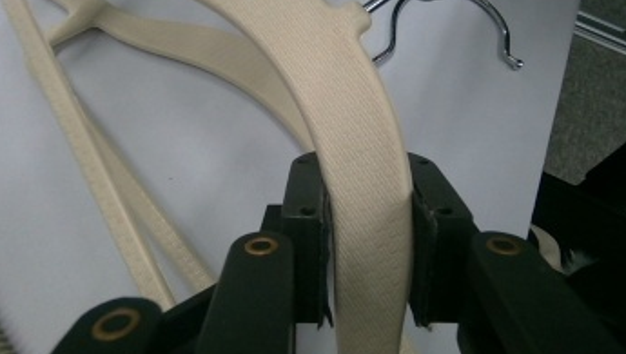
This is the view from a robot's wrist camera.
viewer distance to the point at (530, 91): 144 millimetres
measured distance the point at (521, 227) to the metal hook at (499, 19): 84 millimetres
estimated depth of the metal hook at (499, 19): 152 millimetres
